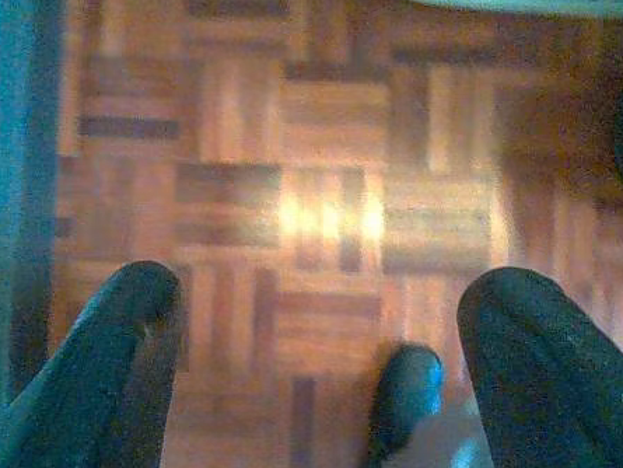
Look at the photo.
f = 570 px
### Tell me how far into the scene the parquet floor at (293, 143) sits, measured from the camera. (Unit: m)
roughly 0.674 m

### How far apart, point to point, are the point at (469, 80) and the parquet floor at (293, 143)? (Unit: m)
roughly 0.223 m

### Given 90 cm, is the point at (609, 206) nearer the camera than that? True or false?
true

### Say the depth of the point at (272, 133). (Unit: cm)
roughly 67.4 cm

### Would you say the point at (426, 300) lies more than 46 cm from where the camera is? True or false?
true

